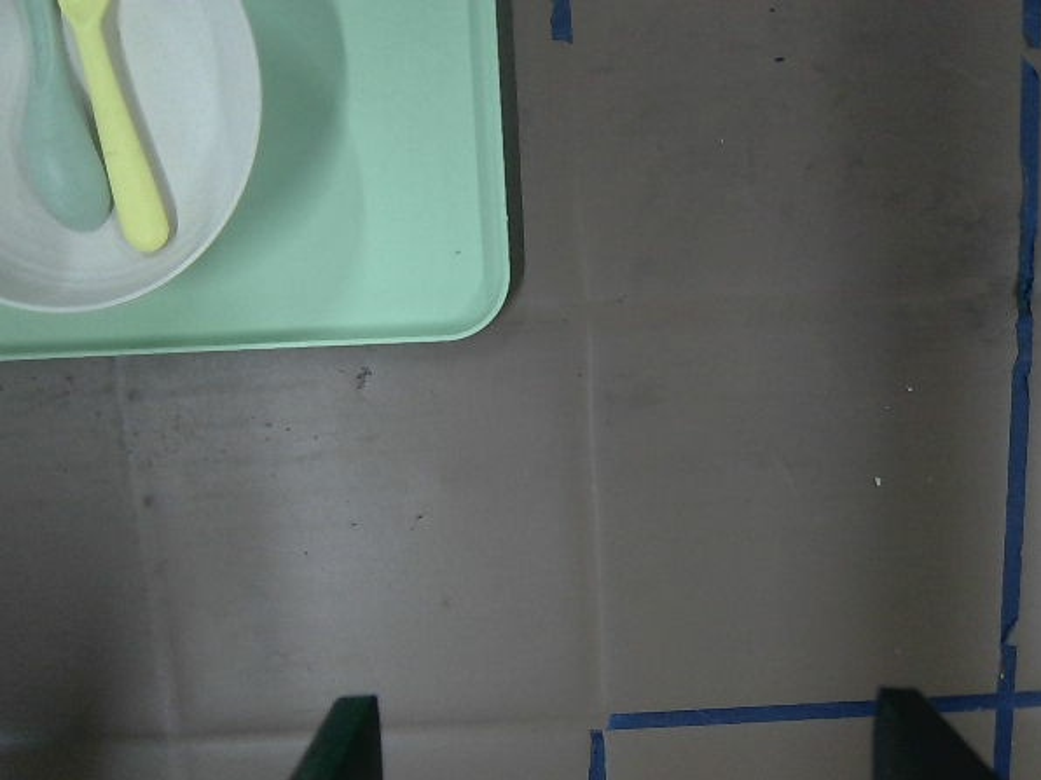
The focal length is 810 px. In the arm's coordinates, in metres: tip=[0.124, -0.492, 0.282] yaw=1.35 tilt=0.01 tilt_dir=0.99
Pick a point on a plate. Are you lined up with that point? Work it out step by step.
Plate: pixel (187, 65)
Going straight down, the gripper lands at: (586, 472)
Offset right in the image: about -0.194 m
Offset up in the image: about 0.213 m
Image right, in the arm's axes = (cos(yaw), sin(yaw)) = (cos(1.35), sin(1.35)) = (0.219, 0.976)
Image up, in the arm's axes = (-sin(yaw), cos(yaw)) = (-0.976, 0.219)
Move = offset right * image right + offset up * image up = -0.194 * (0.219, 0.976) + 0.213 * (-0.976, 0.219) = (-0.250, -0.143) m
New position = tip + move = (0.124, -0.492) + (-0.250, -0.143) = (-0.126, -0.635) m
Distance to move = sqrt((-0.250)^2 + (-0.143)^2) = 0.288 m
Lined up (within 0.02 m)? 0.288 >= 0.02, so no
